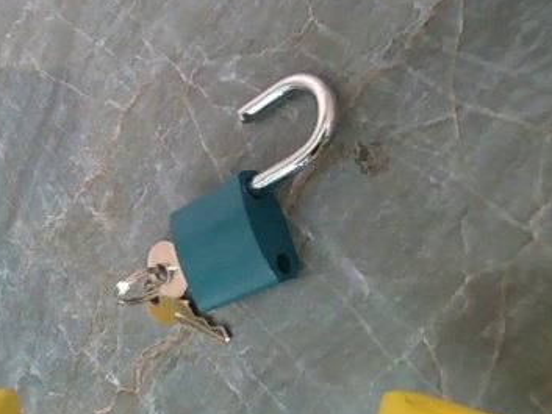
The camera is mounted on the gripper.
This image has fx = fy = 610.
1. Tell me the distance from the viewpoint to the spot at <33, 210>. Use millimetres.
roughly 200 millimetres
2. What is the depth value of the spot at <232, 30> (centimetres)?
roughly 13.9 centimetres
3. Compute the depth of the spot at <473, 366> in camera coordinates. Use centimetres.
roughly 10.9 centimetres
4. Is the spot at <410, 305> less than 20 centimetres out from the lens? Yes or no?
yes
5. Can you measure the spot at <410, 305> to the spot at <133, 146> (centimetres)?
roughly 8.7 centimetres
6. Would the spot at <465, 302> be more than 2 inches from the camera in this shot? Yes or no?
yes
